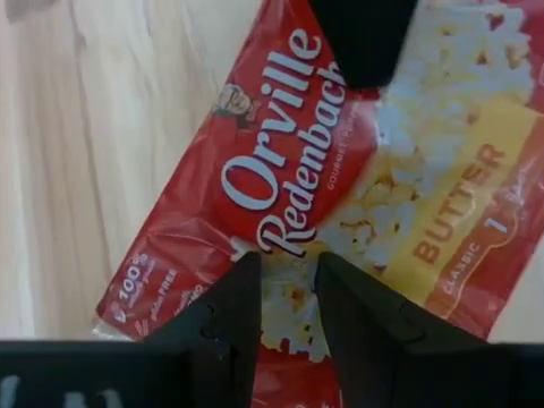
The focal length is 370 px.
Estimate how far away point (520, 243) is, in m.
0.089
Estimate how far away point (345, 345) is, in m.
0.081
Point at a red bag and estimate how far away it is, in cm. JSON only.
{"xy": [407, 176], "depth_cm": 9.4}
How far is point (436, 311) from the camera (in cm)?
9.0
